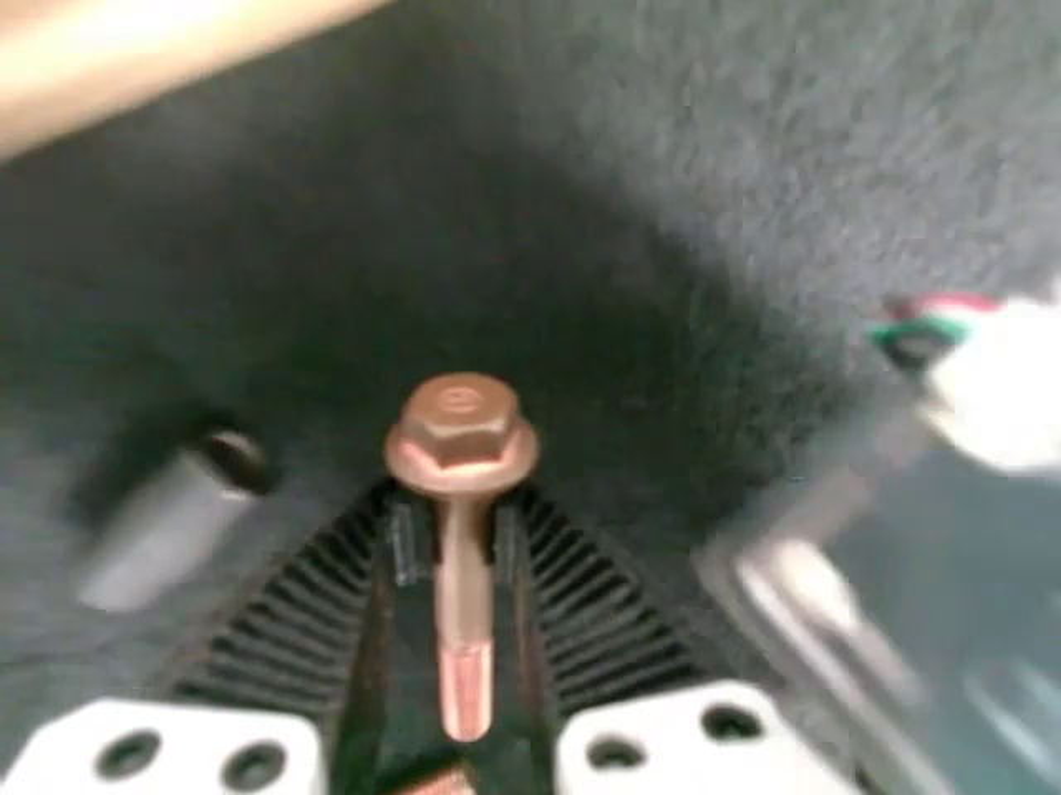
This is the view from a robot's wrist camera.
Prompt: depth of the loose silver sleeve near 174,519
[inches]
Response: 5.5in.

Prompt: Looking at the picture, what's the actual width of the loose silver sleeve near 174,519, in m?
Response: 0.019m.

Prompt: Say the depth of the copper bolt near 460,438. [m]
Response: 0.109m.

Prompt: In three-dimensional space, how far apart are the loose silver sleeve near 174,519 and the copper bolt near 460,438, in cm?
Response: 6.6cm.

